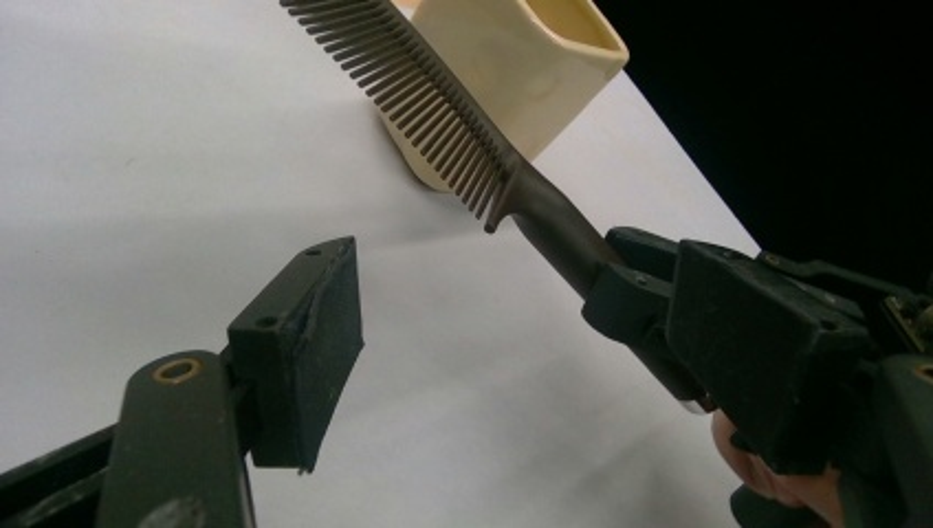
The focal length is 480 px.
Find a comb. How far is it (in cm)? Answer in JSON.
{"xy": [364, 31], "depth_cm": 14.0}
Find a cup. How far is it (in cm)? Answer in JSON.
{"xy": [533, 51], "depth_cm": 20.2}
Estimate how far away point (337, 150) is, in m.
0.257
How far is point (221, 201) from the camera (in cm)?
20.3
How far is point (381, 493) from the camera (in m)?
0.177
